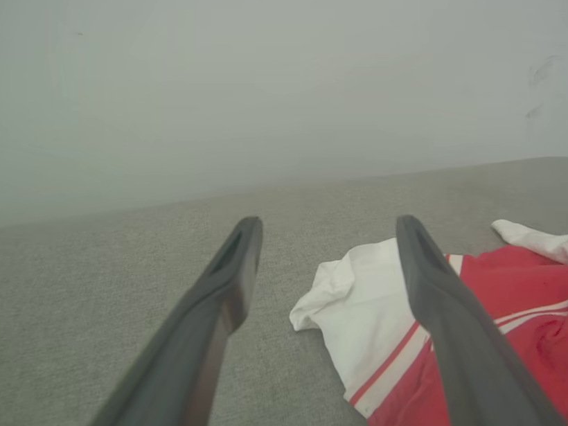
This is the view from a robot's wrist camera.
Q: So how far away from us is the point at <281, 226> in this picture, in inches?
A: 13.8 inches
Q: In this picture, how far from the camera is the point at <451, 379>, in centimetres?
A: 6.2 centimetres
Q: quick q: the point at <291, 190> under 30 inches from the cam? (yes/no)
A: yes
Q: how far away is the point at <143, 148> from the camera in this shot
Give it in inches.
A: 21.6 inches
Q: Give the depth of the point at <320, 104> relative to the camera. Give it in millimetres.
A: 568 millimetres
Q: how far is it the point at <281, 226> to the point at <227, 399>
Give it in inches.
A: 6.9 inches
